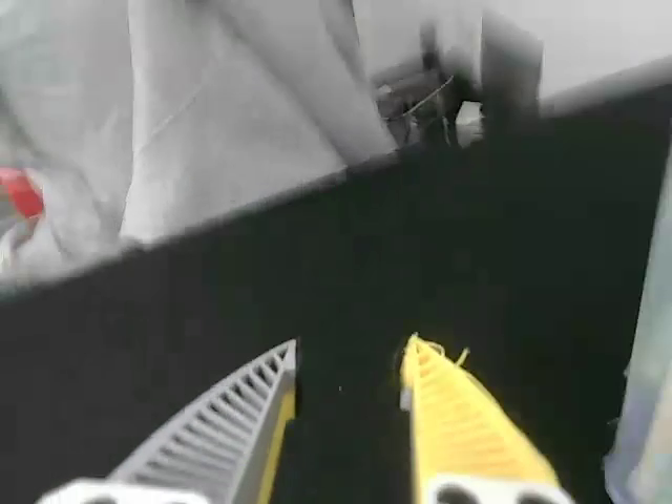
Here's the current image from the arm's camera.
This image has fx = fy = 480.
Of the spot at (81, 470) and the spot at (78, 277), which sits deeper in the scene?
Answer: the spot at (78, 277)
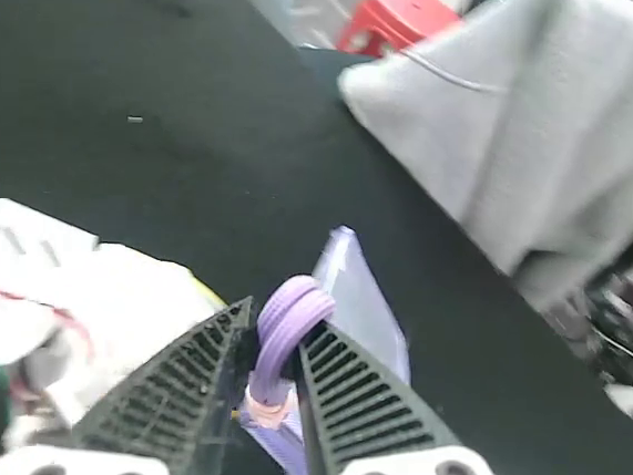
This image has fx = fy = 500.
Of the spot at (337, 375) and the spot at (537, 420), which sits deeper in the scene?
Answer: the spot at (537, 420)
